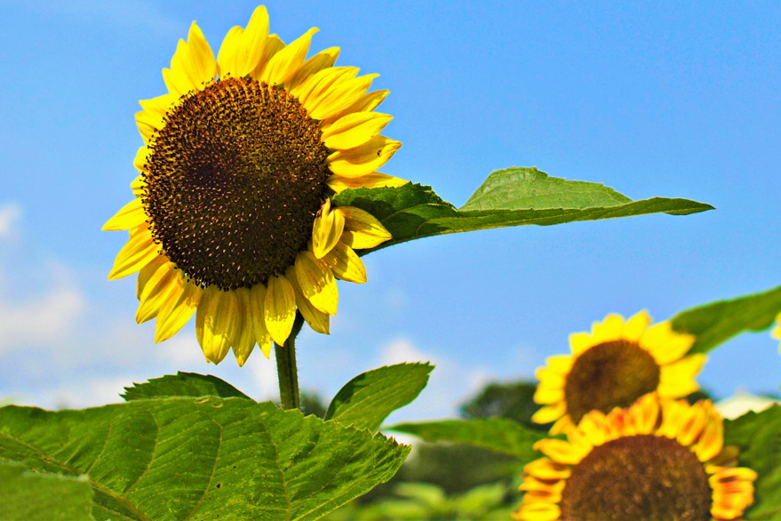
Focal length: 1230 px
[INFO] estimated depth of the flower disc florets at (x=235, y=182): 639mm
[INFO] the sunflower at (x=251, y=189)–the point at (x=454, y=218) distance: 123mm
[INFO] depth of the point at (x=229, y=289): 652mm
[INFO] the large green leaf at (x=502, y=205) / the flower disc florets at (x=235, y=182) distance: 149mm
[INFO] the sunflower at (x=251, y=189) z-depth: 637mm
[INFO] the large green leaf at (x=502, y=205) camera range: 569mm
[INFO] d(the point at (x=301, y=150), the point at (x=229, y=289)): 84mm
